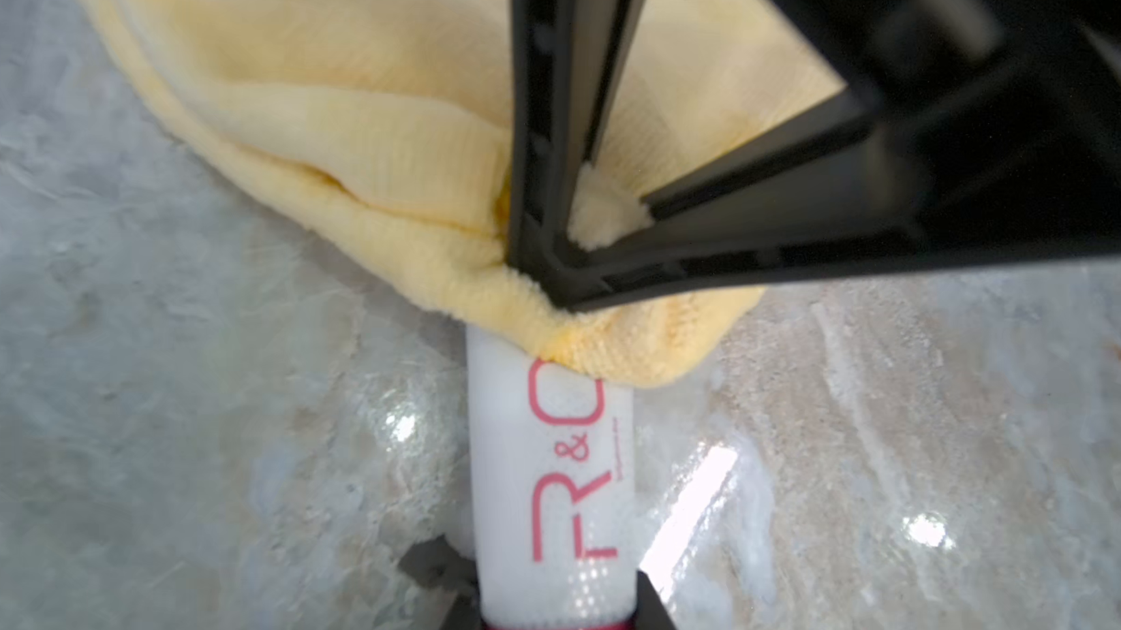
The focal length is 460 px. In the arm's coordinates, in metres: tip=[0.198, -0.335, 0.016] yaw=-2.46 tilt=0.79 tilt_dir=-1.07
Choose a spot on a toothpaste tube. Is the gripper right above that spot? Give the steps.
Toothpaste tube: pixel (551, 480)
Spot straight below the gripper: (560, 583)
Gap right in the image ≈ -0.006 m
Gap up in the image ≈ 0.019 m
Image right, in the arm's axes = (cos(yaw), sin(yaw)) = (cos(-2.46), sin(-2.46)) = (-0.777, -0.630)
Image up, in the arm's axes = (-sin(yaw), cos(yaw)) = (0.630, -0.777)
Move = gap right * image right + gap up * image up = -0.006 * (-0.777, -0.630) + 0.019 * (0.630, -0.777) = (0.017, -0.011) m
Goal = tip + move = (0.198, -0.335) + (0.017, -0.011) = (0.215, -0.346) m
Length of the move = sqrt(0.017^2 + (-0.011)^2) = 0.02025 m
Lined up (within 0.02 m)? 0.02025 >= 0.02, so no
